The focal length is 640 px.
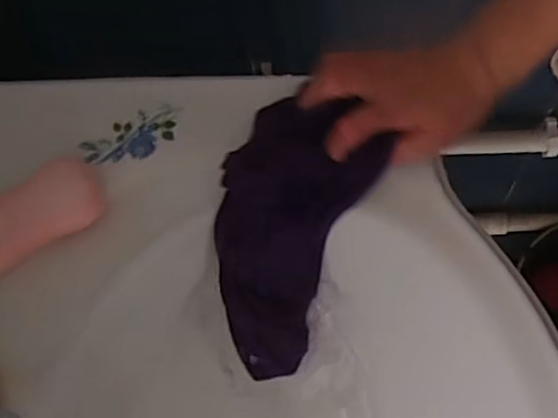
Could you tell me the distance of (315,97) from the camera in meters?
0.410

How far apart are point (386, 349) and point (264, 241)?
0.382ft

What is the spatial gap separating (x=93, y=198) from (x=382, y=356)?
0.224m

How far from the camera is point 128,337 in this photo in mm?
437

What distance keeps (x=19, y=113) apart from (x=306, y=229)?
0.744 ft

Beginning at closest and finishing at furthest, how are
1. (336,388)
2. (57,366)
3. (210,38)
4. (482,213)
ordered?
(57,366), (336,388), (210,38), (482,213)

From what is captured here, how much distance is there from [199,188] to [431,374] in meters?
0.205

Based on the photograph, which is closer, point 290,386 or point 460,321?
point 460,321

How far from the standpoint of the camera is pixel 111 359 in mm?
433

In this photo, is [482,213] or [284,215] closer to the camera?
[284,215]

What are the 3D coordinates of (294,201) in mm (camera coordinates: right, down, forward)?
(10, -5, 422)

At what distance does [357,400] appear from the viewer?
45.0 cm

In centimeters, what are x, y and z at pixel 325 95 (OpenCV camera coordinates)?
(3.0, -7.3, 41.0)

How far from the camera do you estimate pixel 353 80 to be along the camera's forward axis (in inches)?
16.07

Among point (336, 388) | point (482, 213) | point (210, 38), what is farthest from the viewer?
point (482, 213)

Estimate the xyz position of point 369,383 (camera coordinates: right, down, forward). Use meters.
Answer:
(0.064, 0.125, 0.448)

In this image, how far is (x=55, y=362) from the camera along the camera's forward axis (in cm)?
41.5

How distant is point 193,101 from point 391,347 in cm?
22.5

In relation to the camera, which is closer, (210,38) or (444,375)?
(444,375)

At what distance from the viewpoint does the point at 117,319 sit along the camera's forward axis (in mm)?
433

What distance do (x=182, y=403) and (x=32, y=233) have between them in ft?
0.496

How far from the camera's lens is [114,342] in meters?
0.433

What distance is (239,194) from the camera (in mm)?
414
